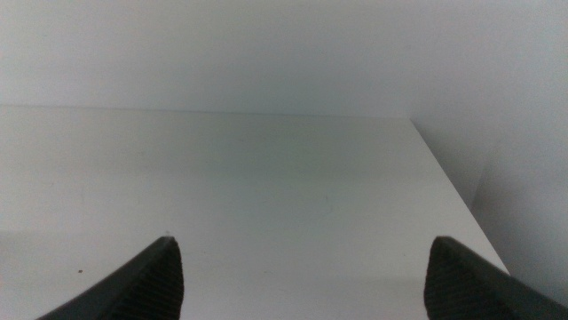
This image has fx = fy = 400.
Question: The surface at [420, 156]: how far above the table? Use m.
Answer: 0.000

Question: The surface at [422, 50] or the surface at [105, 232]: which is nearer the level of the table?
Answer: surface at [105, 232]

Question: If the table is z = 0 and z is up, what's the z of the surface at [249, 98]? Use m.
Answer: 0.026

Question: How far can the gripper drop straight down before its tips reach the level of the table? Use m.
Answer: 0.159

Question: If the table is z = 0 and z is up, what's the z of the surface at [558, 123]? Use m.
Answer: 0.048

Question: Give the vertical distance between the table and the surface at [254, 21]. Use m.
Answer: 0.144

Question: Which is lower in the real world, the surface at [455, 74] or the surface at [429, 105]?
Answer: surface at [429, 105]

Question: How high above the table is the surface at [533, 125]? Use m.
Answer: 0.028

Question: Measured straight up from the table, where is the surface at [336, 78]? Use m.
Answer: 0.064

